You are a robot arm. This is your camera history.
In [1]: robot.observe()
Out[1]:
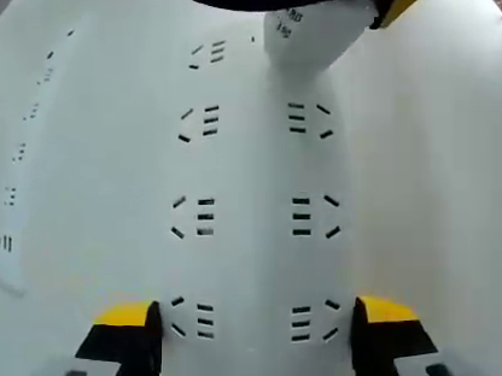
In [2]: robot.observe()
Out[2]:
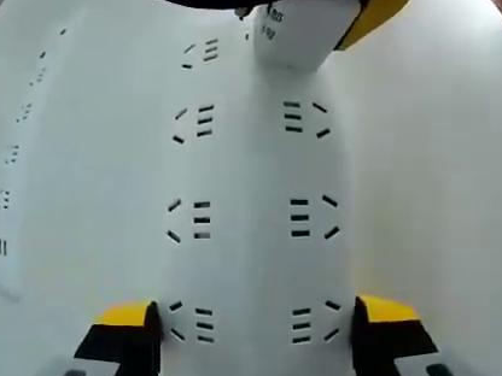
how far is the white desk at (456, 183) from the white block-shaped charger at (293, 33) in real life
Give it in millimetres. about 133 mm
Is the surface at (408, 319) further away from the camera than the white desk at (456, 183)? no
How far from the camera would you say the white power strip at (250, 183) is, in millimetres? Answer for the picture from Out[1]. about 111 mm
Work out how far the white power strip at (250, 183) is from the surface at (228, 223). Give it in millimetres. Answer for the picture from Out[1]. about 20 mm
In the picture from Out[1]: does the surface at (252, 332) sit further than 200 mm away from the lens no
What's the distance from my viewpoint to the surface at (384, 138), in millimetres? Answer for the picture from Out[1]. about 133 mm
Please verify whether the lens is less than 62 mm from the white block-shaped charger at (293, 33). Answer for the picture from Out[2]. no
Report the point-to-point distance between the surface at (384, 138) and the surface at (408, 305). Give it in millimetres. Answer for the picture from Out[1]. about 97 mm
